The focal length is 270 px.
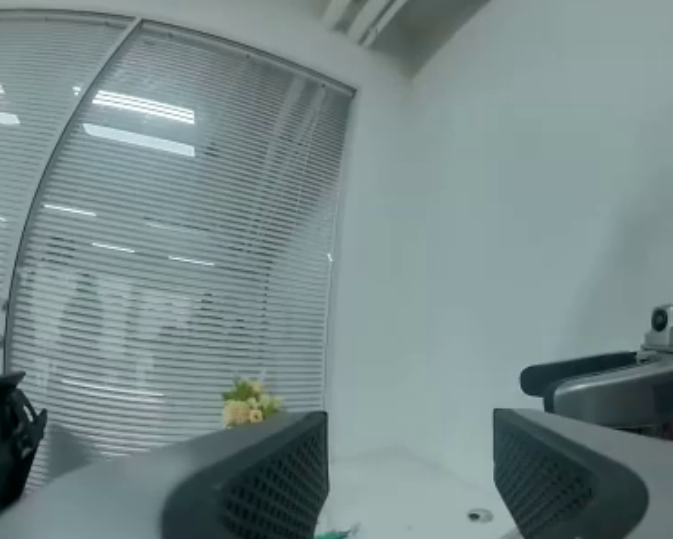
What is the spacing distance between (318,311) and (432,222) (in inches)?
22.56

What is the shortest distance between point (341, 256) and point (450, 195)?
1.652 feet

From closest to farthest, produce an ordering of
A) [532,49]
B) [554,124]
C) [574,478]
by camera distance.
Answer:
[574,478], [554,124], [532,49]

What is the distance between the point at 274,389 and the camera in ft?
3.14

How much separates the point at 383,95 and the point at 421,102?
0.24 metres

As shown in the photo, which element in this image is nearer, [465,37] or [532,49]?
[532,49]

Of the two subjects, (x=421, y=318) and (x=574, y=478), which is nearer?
(x=574, y=478)

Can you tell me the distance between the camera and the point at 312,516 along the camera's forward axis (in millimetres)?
91

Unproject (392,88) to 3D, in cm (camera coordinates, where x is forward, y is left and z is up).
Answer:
(148.1, -27.7, 110.6)

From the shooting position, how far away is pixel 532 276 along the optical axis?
1.965 feet

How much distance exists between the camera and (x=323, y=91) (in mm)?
1320

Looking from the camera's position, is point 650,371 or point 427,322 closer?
point 650,371

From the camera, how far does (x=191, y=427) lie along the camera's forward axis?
2.752 feet

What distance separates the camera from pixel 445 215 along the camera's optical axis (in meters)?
0.98

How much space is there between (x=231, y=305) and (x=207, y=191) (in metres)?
0.43

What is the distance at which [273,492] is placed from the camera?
75 millimetres

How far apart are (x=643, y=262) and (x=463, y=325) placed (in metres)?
0.55

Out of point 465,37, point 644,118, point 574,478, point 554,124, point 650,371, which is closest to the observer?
point 574,478

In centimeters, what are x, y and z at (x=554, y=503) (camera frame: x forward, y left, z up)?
(5.0, -6.1, -7.5)

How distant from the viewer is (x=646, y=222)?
335 mm

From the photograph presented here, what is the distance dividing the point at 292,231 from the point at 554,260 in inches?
36.37

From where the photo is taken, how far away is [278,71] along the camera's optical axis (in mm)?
1263

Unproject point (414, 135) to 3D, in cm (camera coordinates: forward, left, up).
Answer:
(131.7, -37.3, 71.2)
